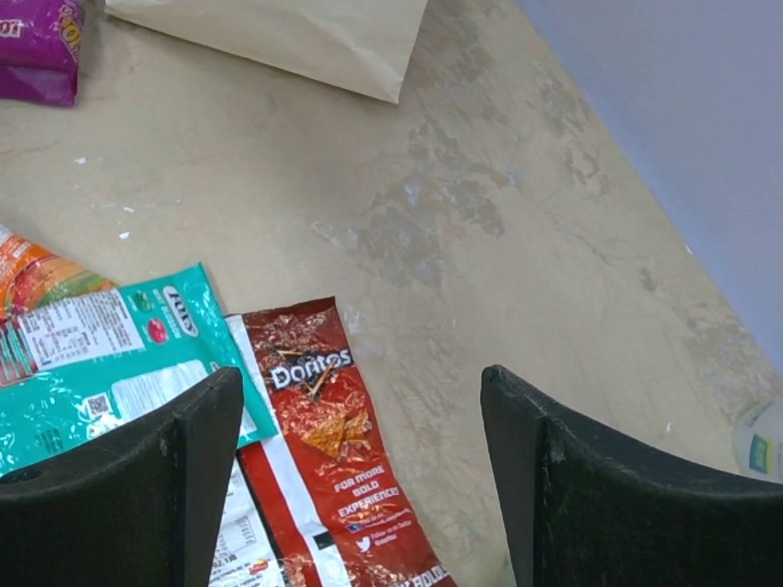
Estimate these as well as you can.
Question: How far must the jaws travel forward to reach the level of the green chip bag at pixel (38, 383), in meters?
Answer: 0.07 meters.

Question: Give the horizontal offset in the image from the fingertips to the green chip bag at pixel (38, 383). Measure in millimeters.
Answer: Left 180 millimeters.

